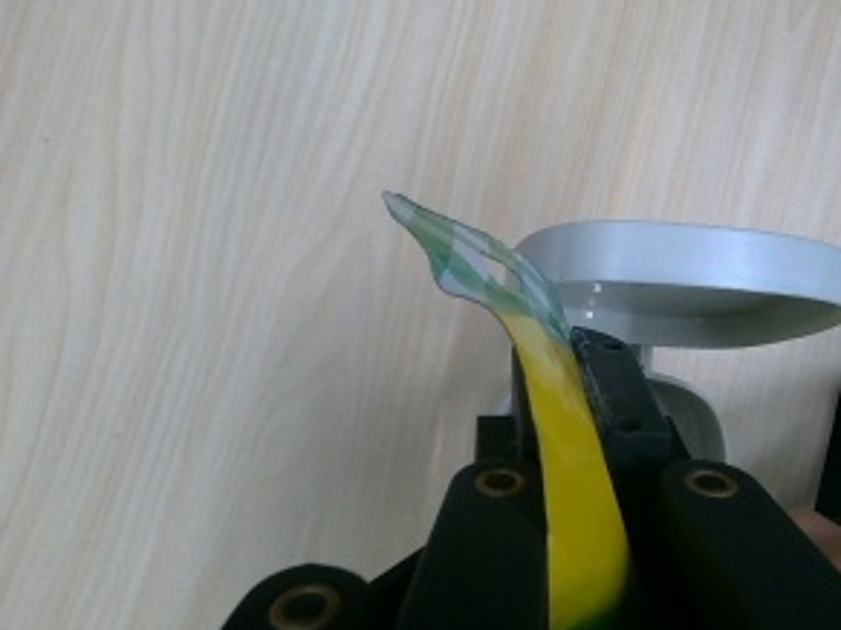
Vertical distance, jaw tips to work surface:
17.8 cm
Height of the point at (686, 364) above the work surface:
0.0 cm
